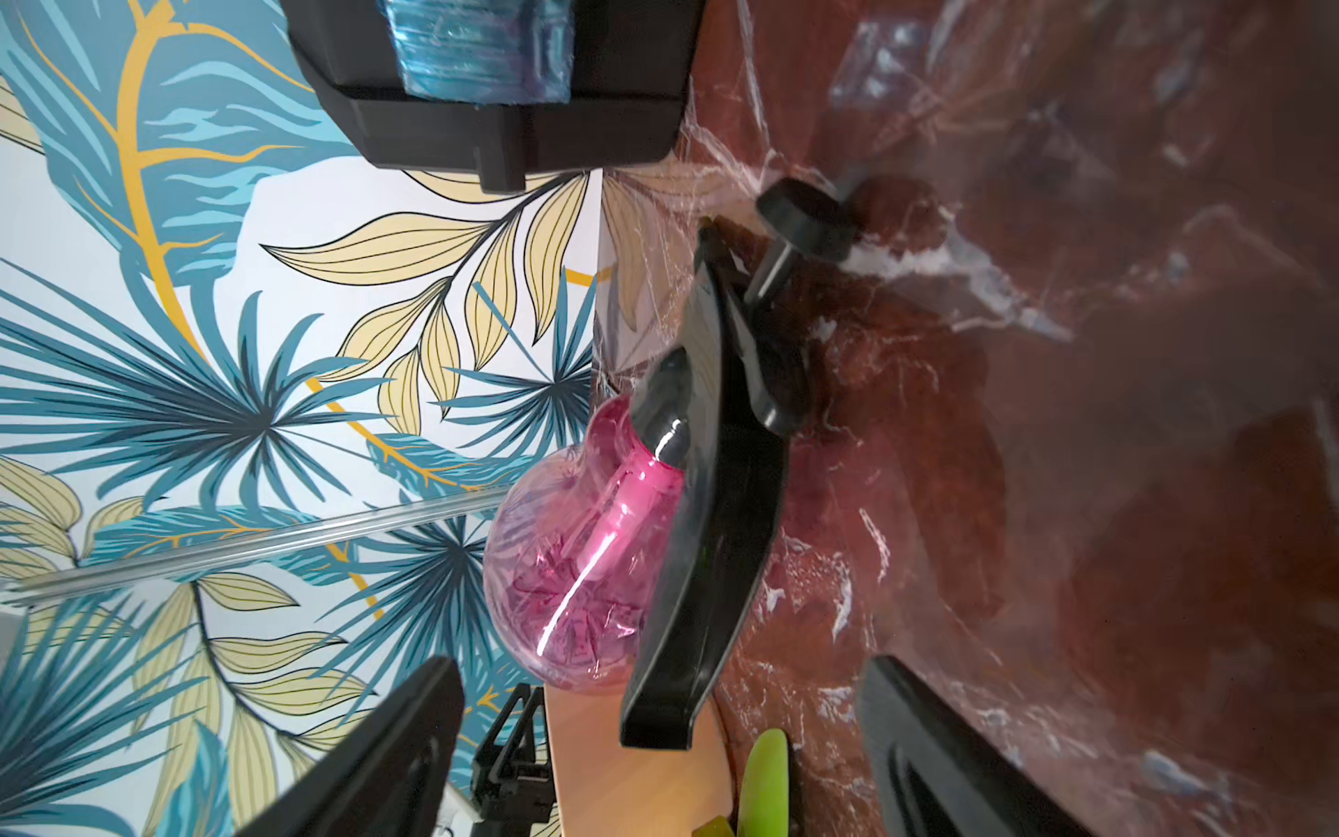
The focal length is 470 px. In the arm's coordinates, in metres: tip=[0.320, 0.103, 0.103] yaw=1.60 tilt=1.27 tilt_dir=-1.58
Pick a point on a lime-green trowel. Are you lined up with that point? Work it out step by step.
Lime-green trowel: pixel (764, 781)
Where the gripper would land if lowered straight down: (1013, 579)
Gap right in the image ≈ -0.078 m
Gap up in the image ≈ -0.207 m
Image right, in the arm's axes = (cos(yaw), sin(yaw)) = (cos(1.60), sin(1.60)) = (-0.029, 1.000)
Image up, in the arm's axes = (-sin(yaw), cos(yaw)) = (-1.000, -0.029)
Move = gap right × image right + gap up × image up = -0.078 × (-0.029, 1.000) + (-0.207) × (-1.000, -0.029) = (0.209, -0.072) m
New position = tip + move = (0.320, 0.103) + (0.209, -0.072) = (0.529, 0.031) m
Distance to move = √(0.209² + (-0.072)²) = 0.221 m
Lined up (within 0.02 m)? 0.221 ≥ 0.02, so no
